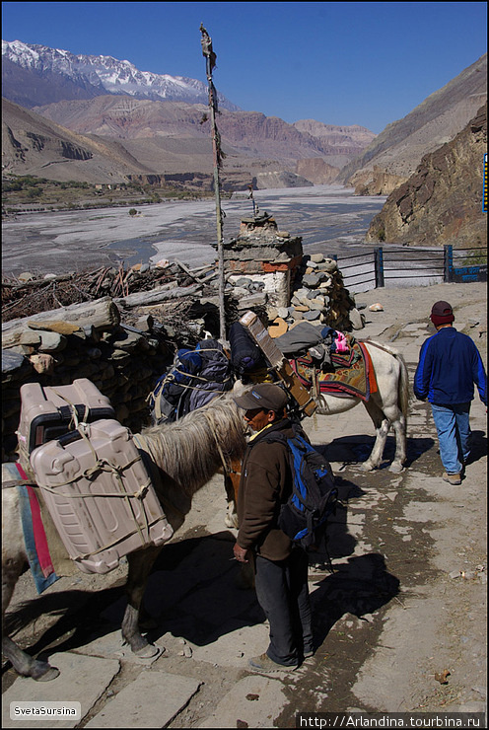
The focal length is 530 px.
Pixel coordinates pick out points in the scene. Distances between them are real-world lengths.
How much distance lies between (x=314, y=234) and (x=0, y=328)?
3612 cm

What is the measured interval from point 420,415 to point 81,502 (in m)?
5.37

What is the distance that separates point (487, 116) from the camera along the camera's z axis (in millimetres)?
30656

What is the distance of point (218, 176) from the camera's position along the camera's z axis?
22.2ft

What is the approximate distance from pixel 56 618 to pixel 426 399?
12.2 ft

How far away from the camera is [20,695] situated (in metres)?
2.76

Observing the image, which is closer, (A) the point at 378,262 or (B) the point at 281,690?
(B) the point at 281,690

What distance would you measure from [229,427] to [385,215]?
33989mm

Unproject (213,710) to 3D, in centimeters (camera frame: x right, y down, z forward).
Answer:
(-15, 170, 260)

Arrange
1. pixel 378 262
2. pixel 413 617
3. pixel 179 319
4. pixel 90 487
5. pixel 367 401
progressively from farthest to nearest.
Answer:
pixel 378 262
pixel 179 319
pixel 367 401
pixel 413 617
pixel 90 487

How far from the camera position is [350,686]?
2693 mm

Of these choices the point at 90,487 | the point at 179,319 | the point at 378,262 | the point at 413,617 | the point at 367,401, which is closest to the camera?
the point at 90,487

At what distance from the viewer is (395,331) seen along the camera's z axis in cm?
1147

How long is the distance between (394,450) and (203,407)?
3.37 metres

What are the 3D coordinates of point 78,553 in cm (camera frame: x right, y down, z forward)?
(-82, 94, 263)

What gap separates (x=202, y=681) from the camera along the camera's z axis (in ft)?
9.25

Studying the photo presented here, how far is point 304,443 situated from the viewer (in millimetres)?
2793

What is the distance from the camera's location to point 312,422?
7168 mm

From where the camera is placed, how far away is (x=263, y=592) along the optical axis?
276cm

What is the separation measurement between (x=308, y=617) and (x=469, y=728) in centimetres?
91

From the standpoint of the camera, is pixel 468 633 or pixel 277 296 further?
pixel 277 296

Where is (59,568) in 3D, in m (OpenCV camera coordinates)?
(-0.95, 1.05, 2.74)

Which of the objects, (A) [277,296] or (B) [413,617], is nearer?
(B) [413,617]
